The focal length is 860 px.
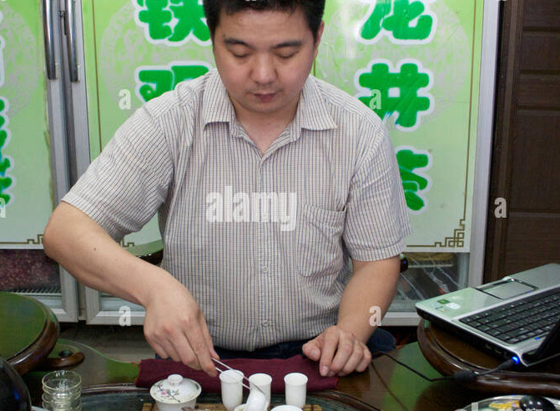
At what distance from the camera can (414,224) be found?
352cm

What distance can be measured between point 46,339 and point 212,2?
754mm

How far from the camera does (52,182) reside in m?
3.46

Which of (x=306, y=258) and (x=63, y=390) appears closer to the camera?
(x=63, y=390)

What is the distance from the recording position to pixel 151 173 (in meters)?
1.95

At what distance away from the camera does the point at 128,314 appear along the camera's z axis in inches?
142

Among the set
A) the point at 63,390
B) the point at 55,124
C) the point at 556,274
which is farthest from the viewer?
the point at 55,124

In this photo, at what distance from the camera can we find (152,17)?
3.31 metres

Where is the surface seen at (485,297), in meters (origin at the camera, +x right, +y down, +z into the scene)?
(0.41, 0.19, 1.75)

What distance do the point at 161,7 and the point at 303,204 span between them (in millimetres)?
1578

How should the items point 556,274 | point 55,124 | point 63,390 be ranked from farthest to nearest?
point 55,124 > point 556,274 > point 63,390

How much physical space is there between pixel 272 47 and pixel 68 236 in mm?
575

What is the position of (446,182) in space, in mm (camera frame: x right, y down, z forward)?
(664, -88, 3470)

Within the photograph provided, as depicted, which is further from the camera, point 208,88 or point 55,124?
point 55,124

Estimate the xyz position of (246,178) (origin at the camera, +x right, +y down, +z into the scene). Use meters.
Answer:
(-0.08, -0.06, 1.99)

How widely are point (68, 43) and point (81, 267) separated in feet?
5.73

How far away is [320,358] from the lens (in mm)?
1641

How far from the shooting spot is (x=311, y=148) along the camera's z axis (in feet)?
6.56

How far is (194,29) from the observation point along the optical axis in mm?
3317

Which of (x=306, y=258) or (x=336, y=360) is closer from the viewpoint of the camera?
(x=336, y=360)

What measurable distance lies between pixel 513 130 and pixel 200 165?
82.9 inches

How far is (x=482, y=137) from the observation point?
11.2 feet

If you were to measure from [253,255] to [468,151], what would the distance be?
5.48ft
